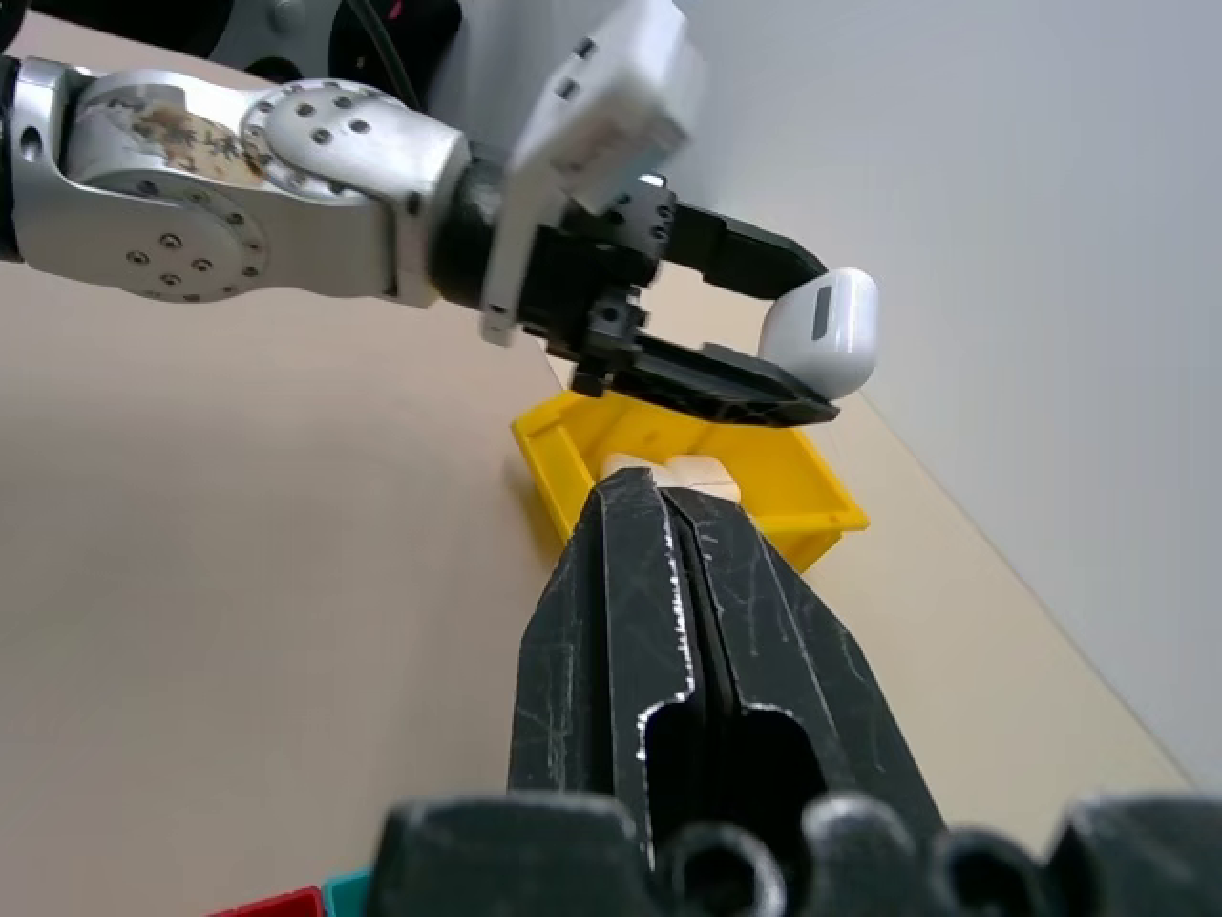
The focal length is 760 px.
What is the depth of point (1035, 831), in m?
0.43
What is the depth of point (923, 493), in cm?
68.6
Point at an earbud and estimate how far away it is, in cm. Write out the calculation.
Location: (821, 329)
Opposite edges: (797, 378), (864, 273)
Apparent size = √((864 − 797)² + (378 − 273)²) = 125 px
True size ≈ 4.1 cm
Distance = focal length × true size ÷ apparent size = 760 × 4.1 ÷ 125 = 24.9 cm
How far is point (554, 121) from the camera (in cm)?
20.0
